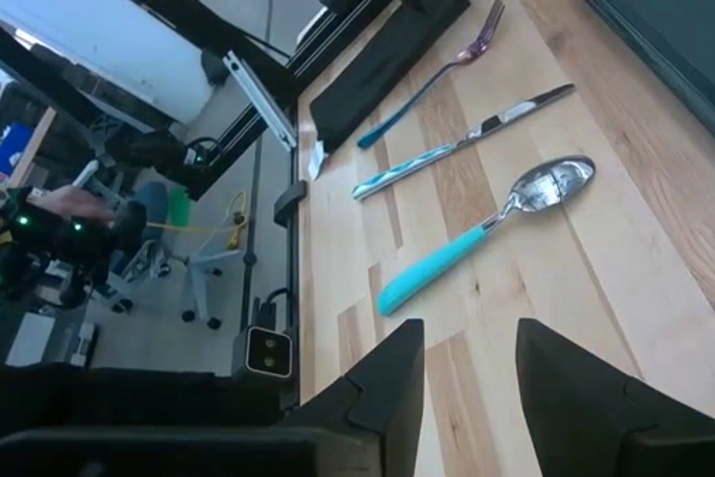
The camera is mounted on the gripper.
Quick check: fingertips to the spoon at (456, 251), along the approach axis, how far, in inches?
About 8.5 inches
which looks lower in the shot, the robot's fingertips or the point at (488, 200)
The robot's fingertips
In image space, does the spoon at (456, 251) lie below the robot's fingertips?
No
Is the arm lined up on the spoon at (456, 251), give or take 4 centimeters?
No
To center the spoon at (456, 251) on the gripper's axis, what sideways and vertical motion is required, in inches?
0.4 inches to the right, 2.2 inches down
